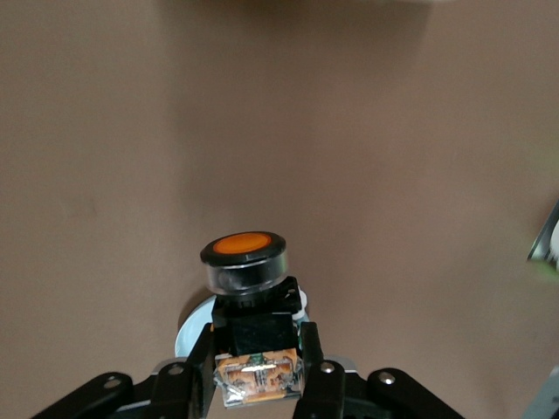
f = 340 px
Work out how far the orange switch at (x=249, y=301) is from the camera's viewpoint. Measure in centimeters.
Approximately 14.3 centimeters.
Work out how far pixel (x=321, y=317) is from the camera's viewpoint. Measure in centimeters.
Approximately 50.3 centimeters.
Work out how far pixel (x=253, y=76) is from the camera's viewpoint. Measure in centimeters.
Approximately 32.8 centimeters.
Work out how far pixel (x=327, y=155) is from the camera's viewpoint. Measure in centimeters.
Approximately 38.4 centimeters.
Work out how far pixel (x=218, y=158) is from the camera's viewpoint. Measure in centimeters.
Approximately 35.8 centimeters.
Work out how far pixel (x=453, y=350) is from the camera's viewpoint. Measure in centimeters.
Approximately 62.1 centimeters.
